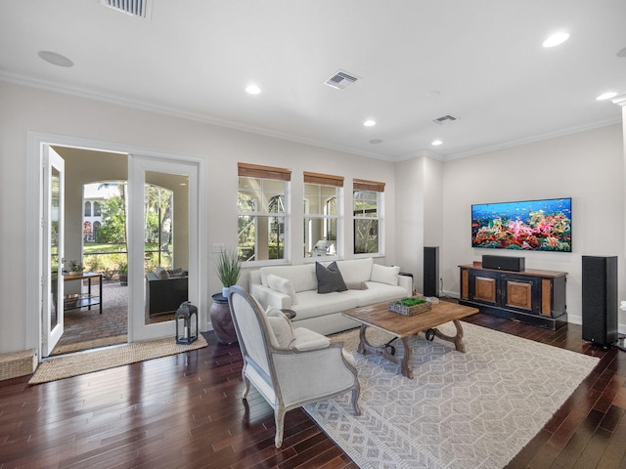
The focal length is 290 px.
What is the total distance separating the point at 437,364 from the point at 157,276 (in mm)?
3480

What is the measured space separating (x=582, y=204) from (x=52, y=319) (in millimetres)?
7188

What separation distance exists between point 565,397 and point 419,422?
4.47 ft

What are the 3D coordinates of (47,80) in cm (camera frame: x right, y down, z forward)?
(-270, -156, 292)

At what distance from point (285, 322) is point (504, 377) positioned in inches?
86.0

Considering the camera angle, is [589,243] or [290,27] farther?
[589,243]

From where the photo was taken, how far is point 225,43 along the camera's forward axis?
2.37 metres

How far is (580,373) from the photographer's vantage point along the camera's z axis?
276 centimetres

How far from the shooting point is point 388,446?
6.07 feet

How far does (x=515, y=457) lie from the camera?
177cm

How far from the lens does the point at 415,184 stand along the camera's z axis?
224 inches

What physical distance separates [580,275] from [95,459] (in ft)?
19.2

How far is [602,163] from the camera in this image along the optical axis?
4.01m

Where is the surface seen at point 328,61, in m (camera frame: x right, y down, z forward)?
(0.14, -1.59, 2.63)

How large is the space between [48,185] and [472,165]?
21.1 feet

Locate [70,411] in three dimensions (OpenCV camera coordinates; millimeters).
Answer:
(-1867, 1369, 2219)

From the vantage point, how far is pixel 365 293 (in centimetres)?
423

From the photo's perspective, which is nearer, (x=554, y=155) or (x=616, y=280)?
(x=616, y=280)

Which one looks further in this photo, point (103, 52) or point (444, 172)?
point (444, 172)

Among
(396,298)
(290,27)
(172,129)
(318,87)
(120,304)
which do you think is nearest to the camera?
(290,27)

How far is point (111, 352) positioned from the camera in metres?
3.24

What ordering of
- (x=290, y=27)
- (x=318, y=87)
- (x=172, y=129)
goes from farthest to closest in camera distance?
1. (x=172, y=129)
2. (x=318, y=87)
3. (x=290, y=27)

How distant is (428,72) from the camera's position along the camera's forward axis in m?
2.83
